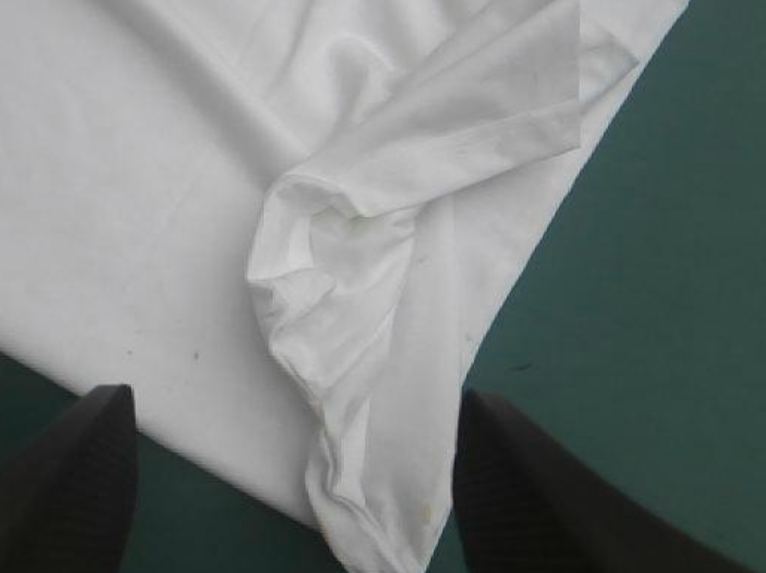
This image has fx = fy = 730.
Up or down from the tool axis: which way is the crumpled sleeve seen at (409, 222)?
You'd move down.
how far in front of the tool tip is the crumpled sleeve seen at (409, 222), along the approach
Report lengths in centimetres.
Roughly 17.8 centimetres ahead of the tips.
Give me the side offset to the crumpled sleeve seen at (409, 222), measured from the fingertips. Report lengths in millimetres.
Maybe 47 millimetres right.
